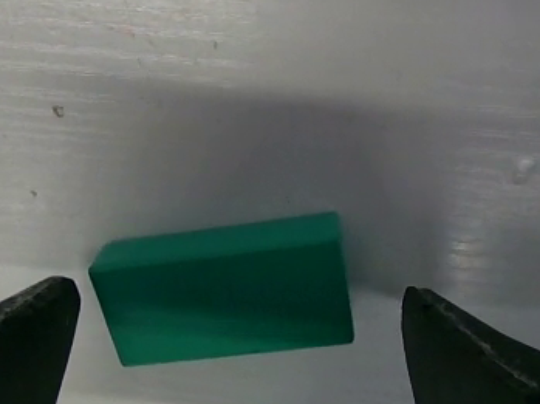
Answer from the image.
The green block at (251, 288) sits 0.6cm from the gripper's fingertips.
